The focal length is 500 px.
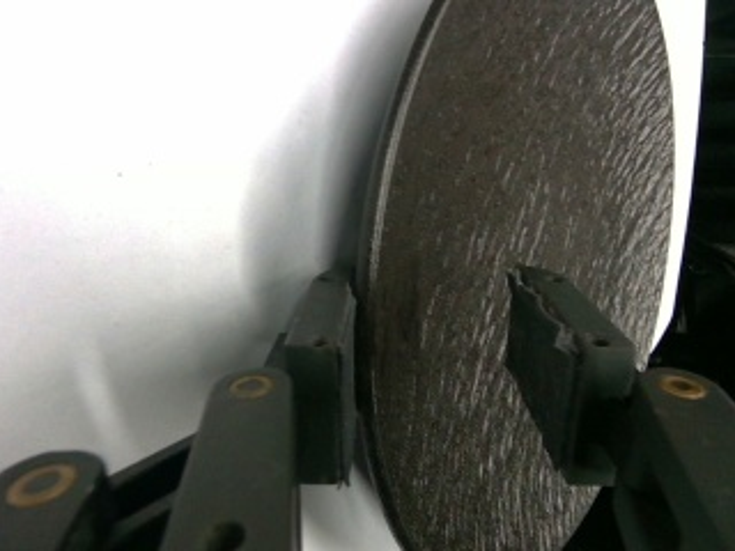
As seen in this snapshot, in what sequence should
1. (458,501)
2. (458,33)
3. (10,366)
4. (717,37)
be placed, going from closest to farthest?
(10,366) < (458,33) < (458,501) < (717,37)

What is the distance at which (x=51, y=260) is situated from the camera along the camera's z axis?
74 mm

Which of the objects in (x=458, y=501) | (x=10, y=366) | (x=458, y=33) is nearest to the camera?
(x=10, y=366)

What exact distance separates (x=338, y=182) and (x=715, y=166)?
1795mm

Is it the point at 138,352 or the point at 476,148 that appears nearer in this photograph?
the point at 138,352

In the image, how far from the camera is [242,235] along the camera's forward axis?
95 mm

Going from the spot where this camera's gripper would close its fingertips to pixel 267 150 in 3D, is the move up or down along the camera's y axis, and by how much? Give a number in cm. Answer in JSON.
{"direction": "up", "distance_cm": 3.0}

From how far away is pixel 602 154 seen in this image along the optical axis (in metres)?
0.19

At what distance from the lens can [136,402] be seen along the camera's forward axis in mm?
85

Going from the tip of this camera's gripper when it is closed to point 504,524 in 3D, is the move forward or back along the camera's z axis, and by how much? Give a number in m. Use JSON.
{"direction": "forward", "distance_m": 0.037}

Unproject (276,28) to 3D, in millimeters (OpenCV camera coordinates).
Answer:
(-17, -46, 95)

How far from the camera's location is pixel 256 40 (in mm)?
92

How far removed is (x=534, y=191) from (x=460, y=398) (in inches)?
2.86

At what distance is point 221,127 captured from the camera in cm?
8.9

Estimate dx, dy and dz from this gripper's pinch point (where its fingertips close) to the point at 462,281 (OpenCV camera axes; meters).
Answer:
(0.008, -0.005, 0.008)

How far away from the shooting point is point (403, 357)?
0.319 feet

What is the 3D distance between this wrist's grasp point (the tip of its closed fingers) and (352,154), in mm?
38

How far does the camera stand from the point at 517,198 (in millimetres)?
145

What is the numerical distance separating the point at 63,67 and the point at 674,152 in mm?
242

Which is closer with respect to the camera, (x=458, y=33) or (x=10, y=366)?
(x=10, y=366)

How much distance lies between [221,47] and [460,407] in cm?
9.5

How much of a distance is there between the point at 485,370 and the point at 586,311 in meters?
0.06

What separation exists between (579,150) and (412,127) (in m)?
0.11

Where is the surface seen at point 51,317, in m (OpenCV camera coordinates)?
(-0.046, 0.006, 0.075)

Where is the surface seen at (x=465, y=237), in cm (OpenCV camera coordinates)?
(2.3, -0.9, 11.7)

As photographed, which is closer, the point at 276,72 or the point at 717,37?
the point at 276,72

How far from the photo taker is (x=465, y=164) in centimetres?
10.8
